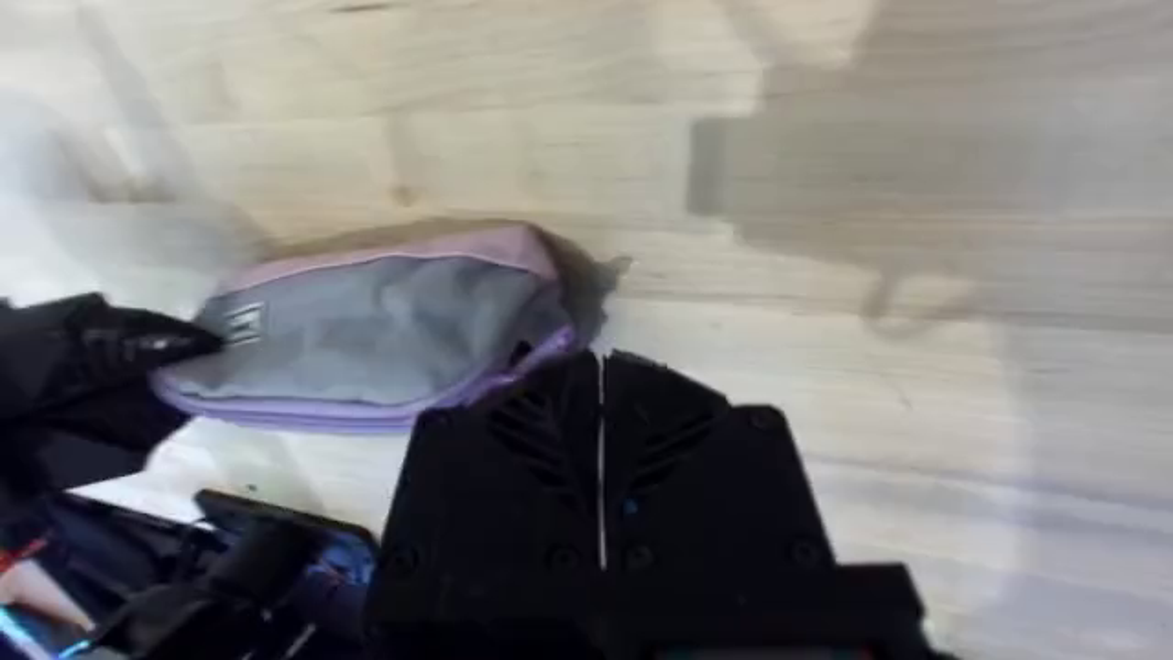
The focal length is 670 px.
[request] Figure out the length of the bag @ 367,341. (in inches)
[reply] 8.8 inches
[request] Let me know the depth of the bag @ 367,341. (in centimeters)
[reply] 27.5 centimeters
